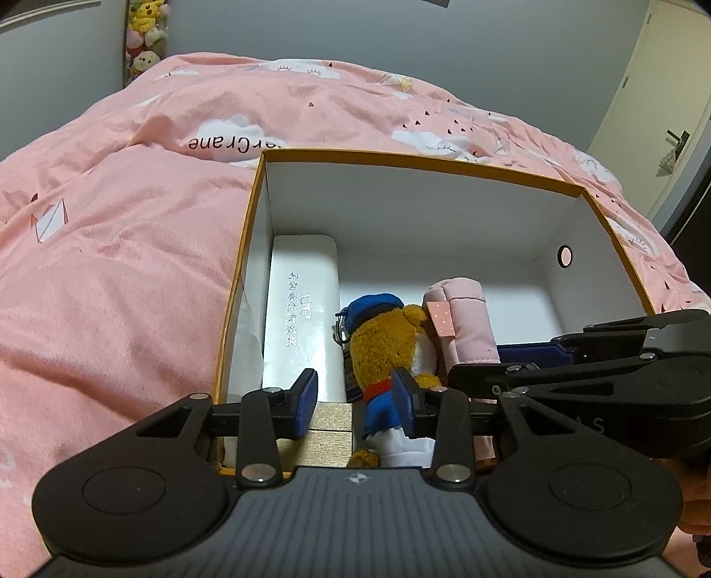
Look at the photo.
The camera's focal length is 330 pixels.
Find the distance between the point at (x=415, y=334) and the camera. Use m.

0.206

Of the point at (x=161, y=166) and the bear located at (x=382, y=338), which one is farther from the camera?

point at (x=161, y=166)

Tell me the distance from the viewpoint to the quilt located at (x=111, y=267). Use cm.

15.9

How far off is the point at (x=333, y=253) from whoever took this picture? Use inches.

11.8

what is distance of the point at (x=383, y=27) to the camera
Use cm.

145.2

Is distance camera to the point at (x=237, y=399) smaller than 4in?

no

